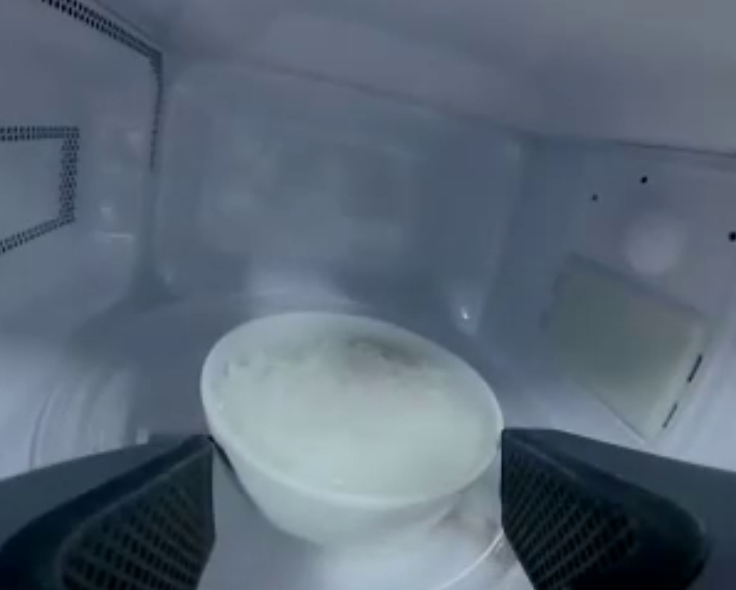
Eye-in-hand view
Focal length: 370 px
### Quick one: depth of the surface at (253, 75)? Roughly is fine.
218 mm

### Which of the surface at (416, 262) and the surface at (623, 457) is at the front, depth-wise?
the surface at (623, 457)

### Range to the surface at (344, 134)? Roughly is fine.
243 mm

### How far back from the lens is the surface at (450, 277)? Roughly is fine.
294 mm

